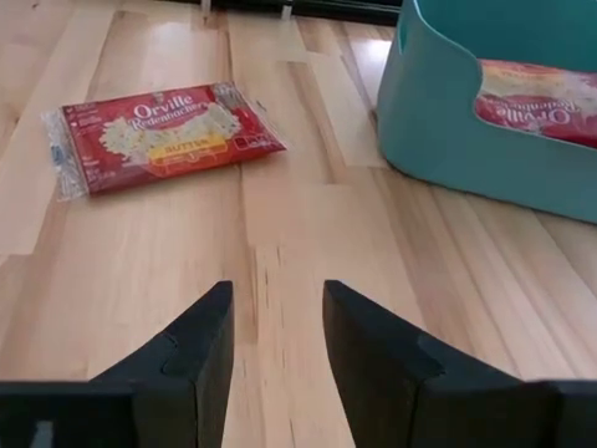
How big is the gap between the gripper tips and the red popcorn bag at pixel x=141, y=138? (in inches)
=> about 9.6in
